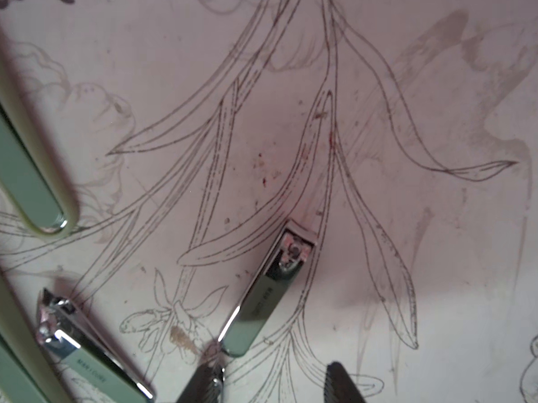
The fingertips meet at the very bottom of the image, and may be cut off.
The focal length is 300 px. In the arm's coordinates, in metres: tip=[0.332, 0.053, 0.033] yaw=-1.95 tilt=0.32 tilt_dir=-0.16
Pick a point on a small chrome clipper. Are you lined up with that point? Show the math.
Small chrome clipper: pixel (286, 257)
Where the gripper would land: (275, 336)
Gap right in the image ~ 0.004 m
Gap up in the image ~ 0.032 m
Image right, in the arm's axes = (cos(yaw), sin(yaw)) = (cos(-1.95), sin(-1.95)) = (-0.370, -0.929)
Image up, in the arm's axes = (-sin(yaw), cos(yaw)) = (0.929, -0.370)
Move = gap right * image right + gap up * image up = 0.004 * (-0.370, -0.929) + 0.032 * (0.929, -0.370) = (0.028, -0.016) m
Target = tip + move = (0.332, 0.053) + (0.028, -0.016) = (0.360, 0.037) m
Distance to move = sqrt(0.028**2 + (-0.016)**2) = 0.032 m
Lined up (within 0.02 m)? 0.032 >= 0.02, so no
